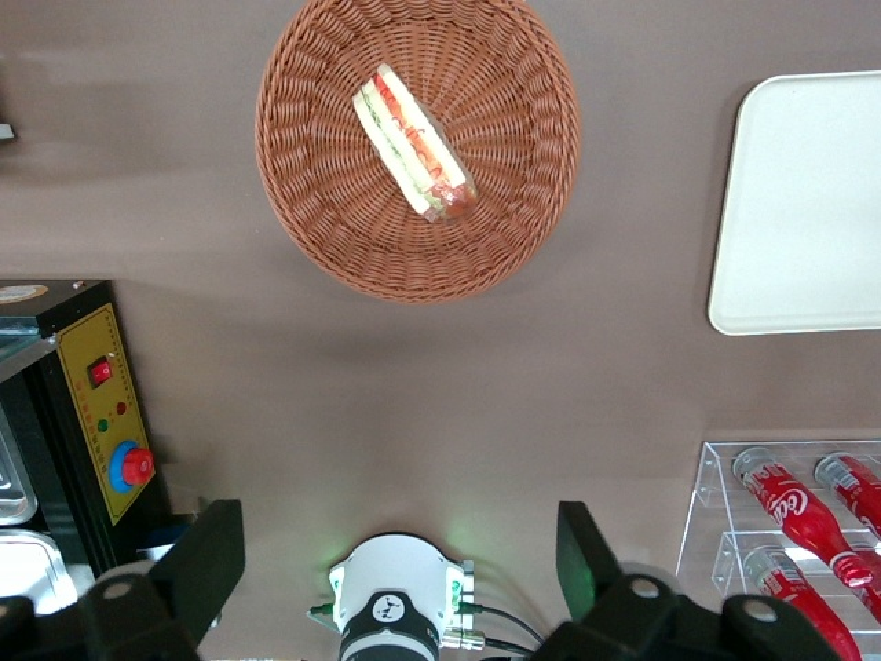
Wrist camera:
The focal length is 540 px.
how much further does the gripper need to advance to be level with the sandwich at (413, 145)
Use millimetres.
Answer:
Around 307 millimetres to go.
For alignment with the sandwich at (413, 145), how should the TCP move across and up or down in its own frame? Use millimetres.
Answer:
Move 11 millimetres left and 163 millimetres up.
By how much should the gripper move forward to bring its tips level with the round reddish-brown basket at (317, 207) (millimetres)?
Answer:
396 millimetres forward.
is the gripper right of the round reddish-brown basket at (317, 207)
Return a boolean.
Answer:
true
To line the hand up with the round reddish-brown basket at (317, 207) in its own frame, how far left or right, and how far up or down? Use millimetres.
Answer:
Shift 113 millimetres left and 119 millimetres up.
